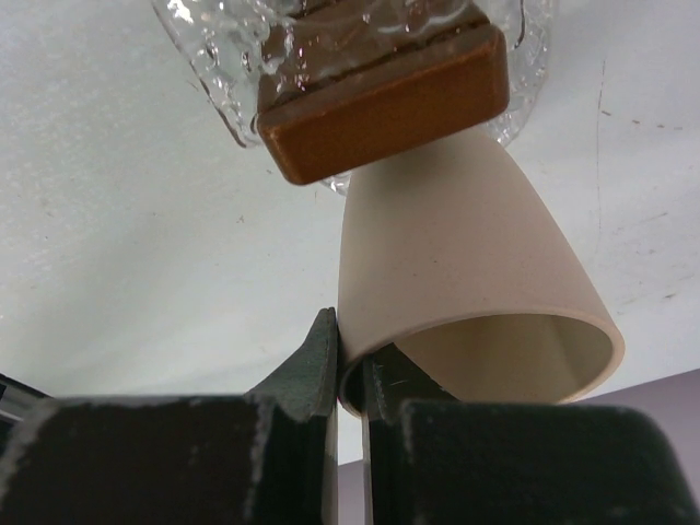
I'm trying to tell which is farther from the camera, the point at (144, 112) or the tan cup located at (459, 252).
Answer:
point at (144, 112)
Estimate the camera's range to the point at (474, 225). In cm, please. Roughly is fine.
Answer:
11
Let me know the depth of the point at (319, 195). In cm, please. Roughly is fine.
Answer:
21
